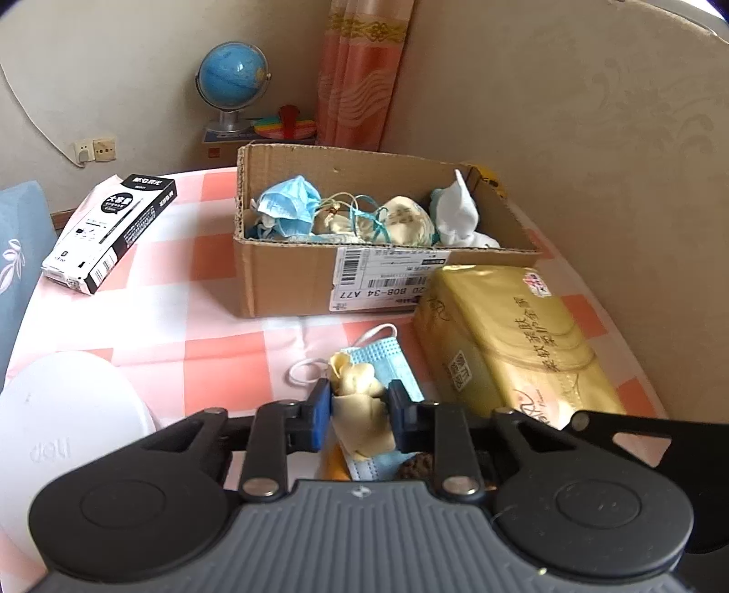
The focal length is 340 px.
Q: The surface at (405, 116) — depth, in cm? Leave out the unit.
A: 69
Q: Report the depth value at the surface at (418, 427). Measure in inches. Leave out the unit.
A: 4
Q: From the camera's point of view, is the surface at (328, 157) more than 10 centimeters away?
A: yes
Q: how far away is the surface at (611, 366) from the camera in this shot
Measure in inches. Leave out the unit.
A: 10
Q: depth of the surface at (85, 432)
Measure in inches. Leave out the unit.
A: 4
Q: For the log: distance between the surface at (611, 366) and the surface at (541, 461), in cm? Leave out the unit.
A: 29
